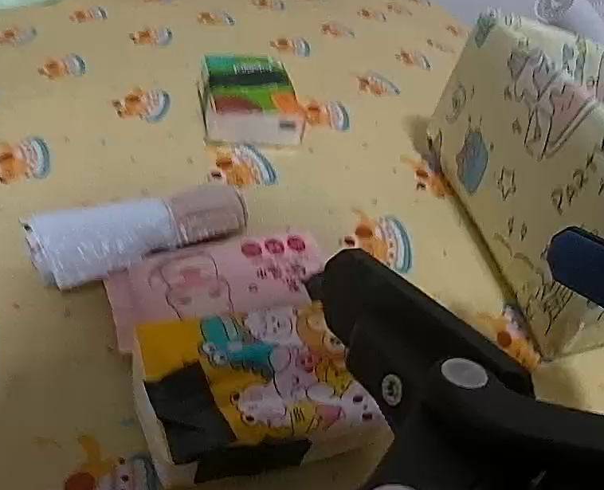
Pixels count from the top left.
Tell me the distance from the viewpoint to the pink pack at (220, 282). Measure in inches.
roughly 7.2in
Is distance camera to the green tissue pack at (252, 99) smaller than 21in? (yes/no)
yes
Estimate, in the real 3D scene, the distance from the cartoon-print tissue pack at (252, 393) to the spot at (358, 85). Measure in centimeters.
roughly 28.1cm
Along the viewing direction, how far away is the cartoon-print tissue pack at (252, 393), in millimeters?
roughly 138mm
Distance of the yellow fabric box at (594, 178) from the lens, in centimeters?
roughly 17.0cm
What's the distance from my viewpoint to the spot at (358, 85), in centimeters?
roughly 36.0cm
